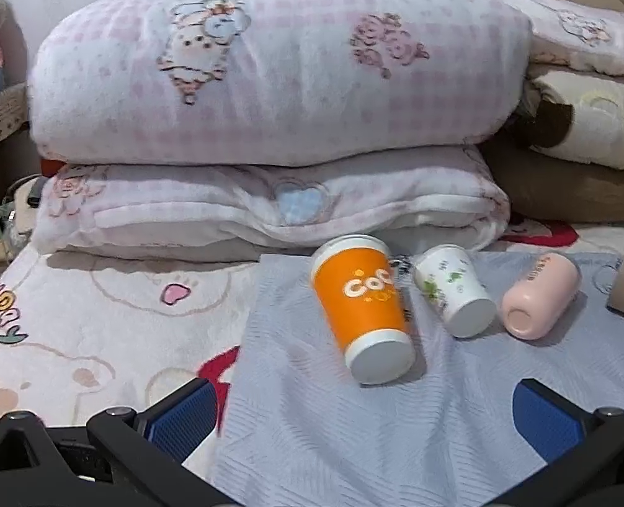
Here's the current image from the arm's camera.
Q: How much further away from here is the pink rounded plastic cup at (541, 295) than the pale blue-grey patterned cloth at (355, 438)?
A: 67 mm
Q: Along the viewing direction, how far away is the surface at (610, 187)?
A: 642 mm
Q: What's the length of the vector from the pale blue-grey patterned cloth at (355, 438) to the surface at (357, 213)?
A: 284 mm
Q: what depth is the surface at (441, 183) at
A: 546 mm
Q: how far away is the surface at (489, 32) from the camera in this shot
A: 468 mm
